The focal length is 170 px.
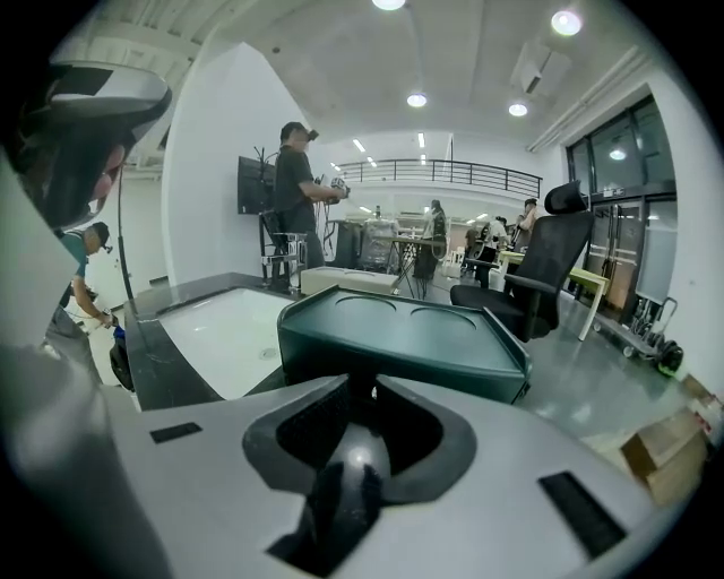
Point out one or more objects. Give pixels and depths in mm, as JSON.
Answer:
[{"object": "box", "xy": [395, 327], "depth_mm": 182}]

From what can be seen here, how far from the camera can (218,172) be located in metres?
1.260

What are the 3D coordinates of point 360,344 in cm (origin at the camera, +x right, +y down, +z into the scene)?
(-0.1, 4.6, 15.2)

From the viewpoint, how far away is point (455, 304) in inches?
34.03

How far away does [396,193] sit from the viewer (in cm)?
475.0

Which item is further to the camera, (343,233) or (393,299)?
(343,233)

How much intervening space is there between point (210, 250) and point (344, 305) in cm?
210.3

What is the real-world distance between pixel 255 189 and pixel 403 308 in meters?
2.211

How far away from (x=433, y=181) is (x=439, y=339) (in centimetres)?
554.9

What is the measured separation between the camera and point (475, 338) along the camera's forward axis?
15.8 cm

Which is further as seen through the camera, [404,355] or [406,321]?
[406,321]

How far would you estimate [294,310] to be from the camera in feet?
0.637

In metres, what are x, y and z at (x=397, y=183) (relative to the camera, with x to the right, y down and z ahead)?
(1.069, -3.287, 4.532)

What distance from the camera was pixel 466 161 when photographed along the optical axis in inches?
150.15

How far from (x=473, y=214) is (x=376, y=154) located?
369.6 cm

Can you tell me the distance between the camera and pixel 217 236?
1499 mm

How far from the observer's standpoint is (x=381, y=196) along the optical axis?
4906 mm

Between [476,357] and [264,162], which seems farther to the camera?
[264,162]
